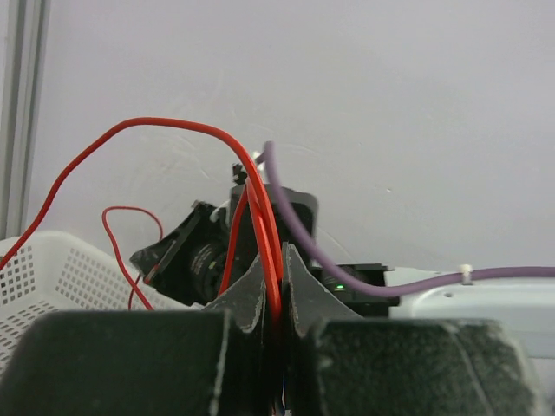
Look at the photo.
is pixel 56,279 closer than 9 inches to the camera
Answer:
Nope
Tell me how far into the scene pixel 510,189 sits, measured from the camera. Reply in plain English.
Answer:
That's 19.4 inches.
What's the distance from my viewpoint to pixel 21,321? Reply in plain English.
Answer:
Looks like 19.3 inches.
Camera distance of pixel 533,172? Reply in plain English.
Answer:
Pixel 533,172 sits about 19.0 inches away.
Which sits closer to the camera, pixel 454,64 or pixel 68,186, in this frame? Reply in plain English.
Answer:
I'd say pixel 454,64.
In this picture, how far from the camera is pixel 531,68? Reply in plain English.
Answer:
The depth is 17.2 inches.
dist pixel 454,64 to pixel 510,189? Reply in plain English.
Answer:
They're about 7.9 inches apart.
Could you work out the distance between pixel 533,172 and pixel 56,279? Reply in plain English.
Answer:
29.4 inches
